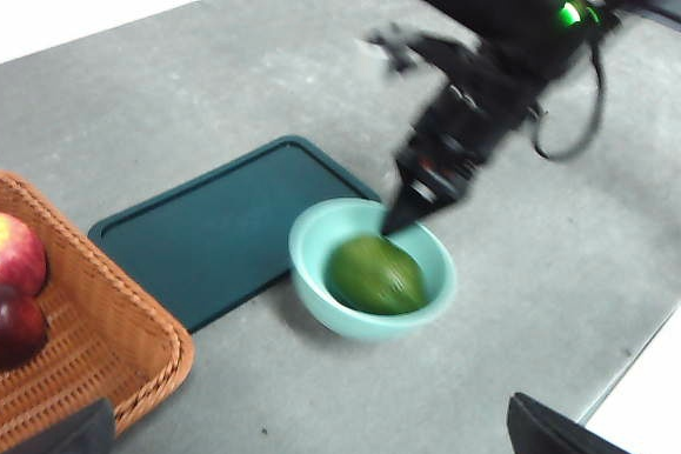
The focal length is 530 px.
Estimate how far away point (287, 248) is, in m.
0.517
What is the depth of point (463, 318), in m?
0.479
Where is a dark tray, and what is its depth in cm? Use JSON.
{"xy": [204, 246], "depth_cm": 51.3}
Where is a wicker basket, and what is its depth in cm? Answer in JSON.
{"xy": [118, 347], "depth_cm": 42.9}
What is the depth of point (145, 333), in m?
0.401
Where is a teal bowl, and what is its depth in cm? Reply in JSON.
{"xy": [332, 222], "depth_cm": 44.9}
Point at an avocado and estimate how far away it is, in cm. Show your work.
Pixel: (373, 276)
Edges: (326, 274), (422, 274)
Apparent size = 422 - 326 = 96 px
Actual size ≈ 7.9 cm
Depth = focal length · actual size / apparent size = 530 · 7.9 / 96 = 43.6 cm
